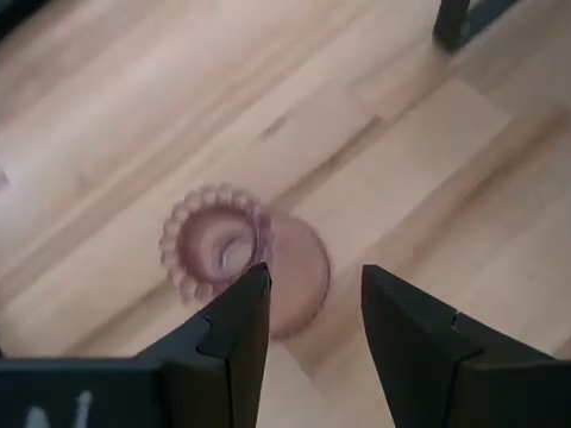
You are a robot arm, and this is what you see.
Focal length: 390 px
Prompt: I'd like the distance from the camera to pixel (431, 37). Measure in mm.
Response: About 230 mm

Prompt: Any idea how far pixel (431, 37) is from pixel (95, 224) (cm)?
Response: About 22.9 cm

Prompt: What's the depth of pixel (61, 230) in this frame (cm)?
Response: About 23.0 cm

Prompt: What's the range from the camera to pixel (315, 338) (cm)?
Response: About 19.5 cm

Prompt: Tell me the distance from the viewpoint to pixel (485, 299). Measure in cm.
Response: About 18.9 cm

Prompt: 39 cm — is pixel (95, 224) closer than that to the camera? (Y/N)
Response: Y

